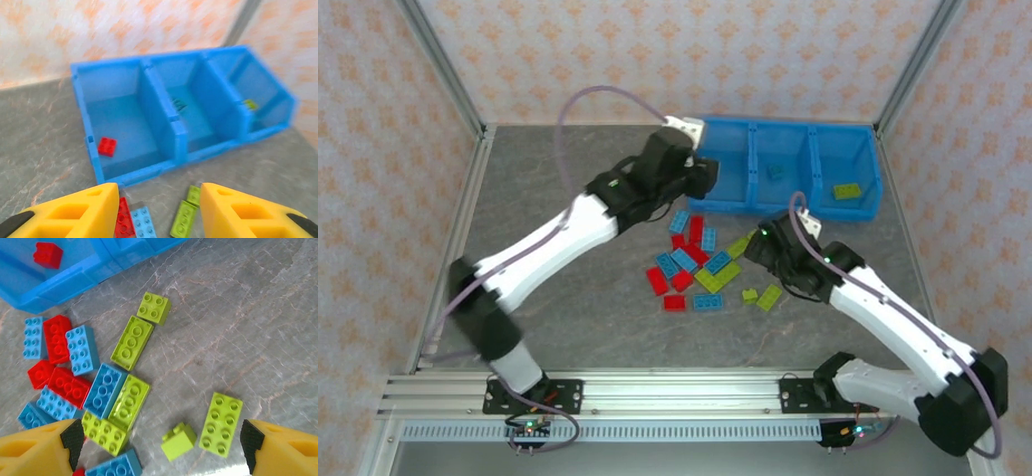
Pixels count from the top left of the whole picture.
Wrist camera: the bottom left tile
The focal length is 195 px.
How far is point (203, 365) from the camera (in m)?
0.230
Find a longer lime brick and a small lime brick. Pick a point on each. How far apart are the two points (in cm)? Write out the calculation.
Longer lime brick: pixel (221, 424), depth: about 20.9 cm
Small lime brick: pixel (179, 440), depth: about 20.1 cm
Offset across the image: about 4.9 cm
Depth offset = 20.9 - 20.1 = 0.8 cm
Straight-line distance = sqrt(offset across the image^2 + depth offset^2) = sqrt(4.9^2 + 0.8^2) = 5.0 cm
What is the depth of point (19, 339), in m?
0.324
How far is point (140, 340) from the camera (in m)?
0.250
